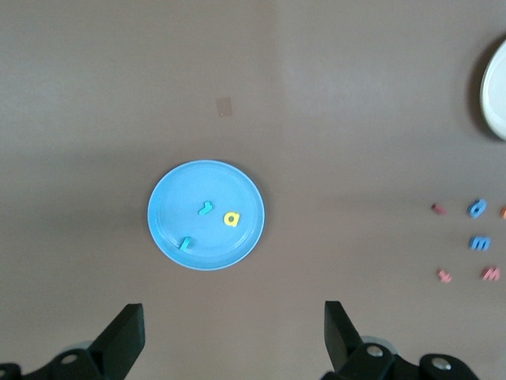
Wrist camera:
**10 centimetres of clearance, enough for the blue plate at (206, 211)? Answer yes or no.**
no

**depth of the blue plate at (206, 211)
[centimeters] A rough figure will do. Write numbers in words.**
fifty-four centimetres

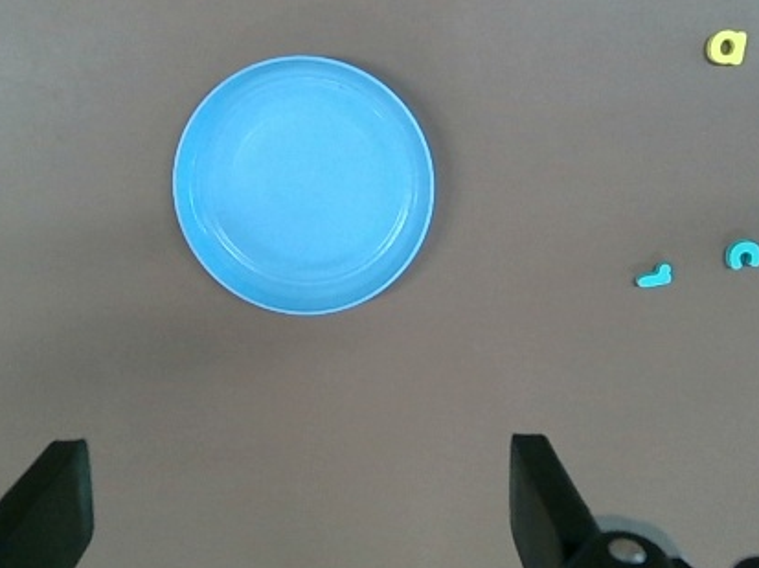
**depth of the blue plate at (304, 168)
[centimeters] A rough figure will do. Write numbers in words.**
fifty-five centimetres

